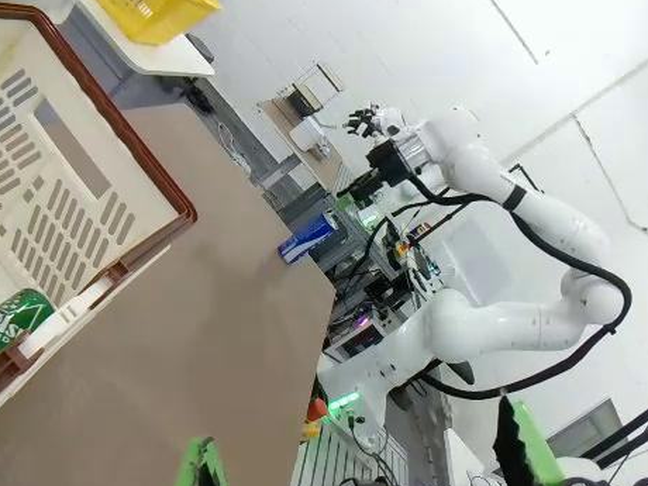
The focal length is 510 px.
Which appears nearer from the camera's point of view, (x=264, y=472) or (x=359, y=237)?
(x=264, y=472)

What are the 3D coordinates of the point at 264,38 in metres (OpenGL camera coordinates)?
(-0.524, 1.795, -4.222)

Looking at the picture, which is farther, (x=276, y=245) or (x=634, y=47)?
(x=634, y=47)

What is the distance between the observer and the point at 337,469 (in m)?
0.997

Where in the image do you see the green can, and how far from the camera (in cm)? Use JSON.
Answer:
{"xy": [4, 324], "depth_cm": 34.9}

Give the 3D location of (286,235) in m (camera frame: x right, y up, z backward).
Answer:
(-0.088, 0.017, -1.207)

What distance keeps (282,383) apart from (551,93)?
4140 millimetres

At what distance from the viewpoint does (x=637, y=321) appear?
3.387 m

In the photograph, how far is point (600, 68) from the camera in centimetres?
384.7

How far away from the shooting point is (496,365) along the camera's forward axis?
4160 mm

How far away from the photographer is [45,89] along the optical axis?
0.385m

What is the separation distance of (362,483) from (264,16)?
4.062 metres

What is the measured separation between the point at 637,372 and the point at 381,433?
2819 millimetres

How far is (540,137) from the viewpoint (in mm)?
4175

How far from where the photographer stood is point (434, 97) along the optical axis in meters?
4.224

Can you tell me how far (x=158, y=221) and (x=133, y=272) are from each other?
0.118 m

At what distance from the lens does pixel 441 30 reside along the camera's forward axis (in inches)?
157.27

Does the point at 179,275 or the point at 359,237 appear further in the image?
the point at 359,237
